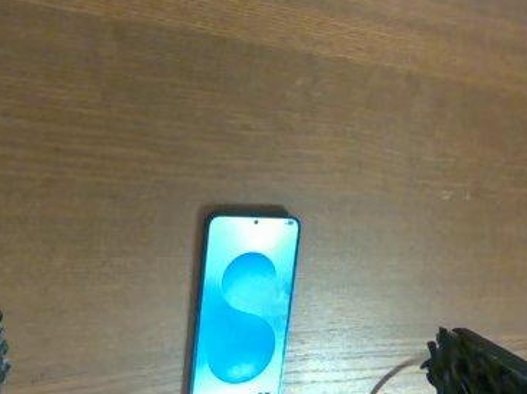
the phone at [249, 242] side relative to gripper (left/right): right
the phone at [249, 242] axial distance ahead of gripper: 22 centimeters
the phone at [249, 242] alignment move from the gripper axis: right by 2 centimeters and down by 12 centimeters
